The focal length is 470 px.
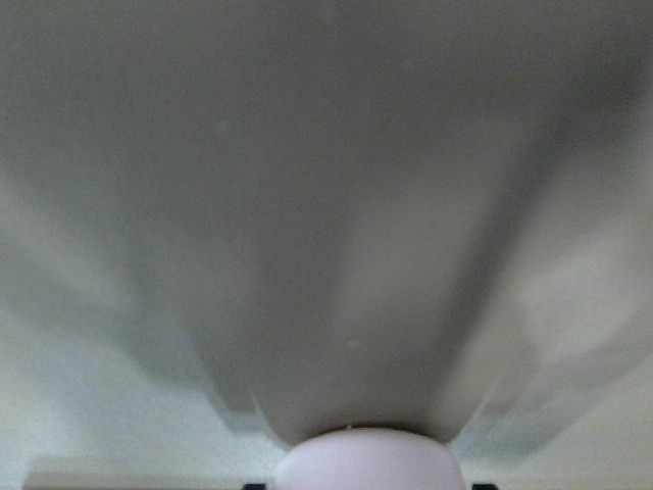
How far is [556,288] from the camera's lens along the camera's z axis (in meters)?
0.087

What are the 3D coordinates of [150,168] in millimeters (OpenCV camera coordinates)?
(-25, -10, 66)

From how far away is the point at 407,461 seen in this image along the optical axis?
13.0cm

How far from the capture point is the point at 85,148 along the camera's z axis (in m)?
0.063

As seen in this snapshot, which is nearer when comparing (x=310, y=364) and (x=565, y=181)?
(x=565, y=181)

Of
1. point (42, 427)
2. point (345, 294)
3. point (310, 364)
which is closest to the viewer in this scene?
point (345, 294)

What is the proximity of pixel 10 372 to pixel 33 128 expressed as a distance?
7.9 centimetres

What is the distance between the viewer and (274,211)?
7.2cm

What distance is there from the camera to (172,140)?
0.205ft

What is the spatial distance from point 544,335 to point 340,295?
0.045 m

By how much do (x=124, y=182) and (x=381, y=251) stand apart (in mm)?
41

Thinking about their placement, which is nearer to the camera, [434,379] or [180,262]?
[180,262]

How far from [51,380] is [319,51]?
0.355 ft

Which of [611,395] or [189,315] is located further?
[611,395]

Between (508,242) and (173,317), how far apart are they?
6.5 centimetres

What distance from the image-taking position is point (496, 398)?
0.407 ft

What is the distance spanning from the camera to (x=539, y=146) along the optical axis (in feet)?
0.206

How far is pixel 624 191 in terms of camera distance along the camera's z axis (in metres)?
0.068

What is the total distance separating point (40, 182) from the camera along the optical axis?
0.068m

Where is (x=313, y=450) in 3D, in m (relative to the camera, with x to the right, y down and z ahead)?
(-0.004, 0.059, 0.134)

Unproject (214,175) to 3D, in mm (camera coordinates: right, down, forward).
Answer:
(-16, -10, 67)

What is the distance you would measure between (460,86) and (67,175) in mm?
54

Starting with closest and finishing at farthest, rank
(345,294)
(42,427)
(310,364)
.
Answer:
(345,294) → (310,364) → (42,427)
